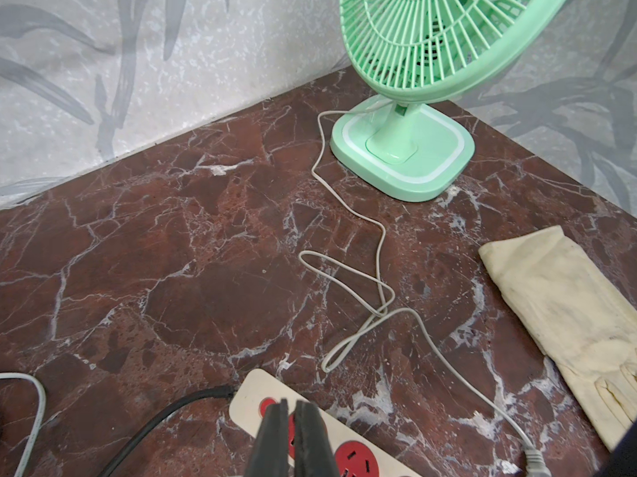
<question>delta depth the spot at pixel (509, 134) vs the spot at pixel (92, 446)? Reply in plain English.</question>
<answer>The spot at pixel (509, 134) is 37.0 cm farther back.</answer>
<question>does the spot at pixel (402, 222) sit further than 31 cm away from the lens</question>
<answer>Yes.</answer>
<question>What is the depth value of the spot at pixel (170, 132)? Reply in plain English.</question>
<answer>I'd estimate 49.3 cm.</answer>
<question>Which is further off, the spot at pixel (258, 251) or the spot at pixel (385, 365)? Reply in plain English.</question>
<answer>Farther: the spot at pixel (258, 251)</answer>
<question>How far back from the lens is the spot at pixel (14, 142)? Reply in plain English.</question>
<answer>I'd estimate 36.0 cm.</answer>
